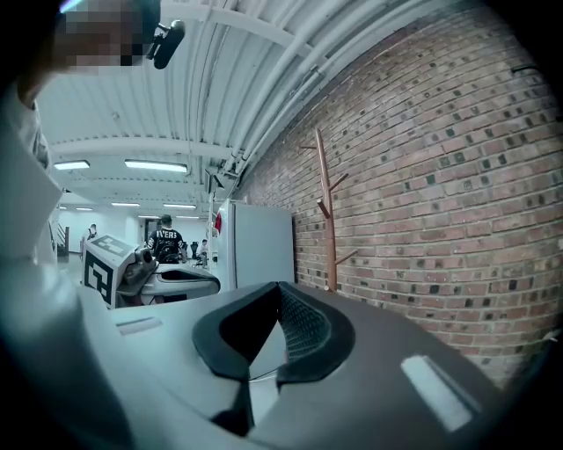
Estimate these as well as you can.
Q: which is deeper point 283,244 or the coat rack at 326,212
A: point 283,244
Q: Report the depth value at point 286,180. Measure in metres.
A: about 1.36 m
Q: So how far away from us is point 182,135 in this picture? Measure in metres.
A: about 1.74 m
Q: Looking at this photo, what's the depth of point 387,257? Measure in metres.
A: about 0.54 m
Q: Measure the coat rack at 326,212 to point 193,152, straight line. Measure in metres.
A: about 2.62 m
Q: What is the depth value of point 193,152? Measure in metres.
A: about 1.98 m
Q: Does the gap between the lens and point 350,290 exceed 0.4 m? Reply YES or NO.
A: YES
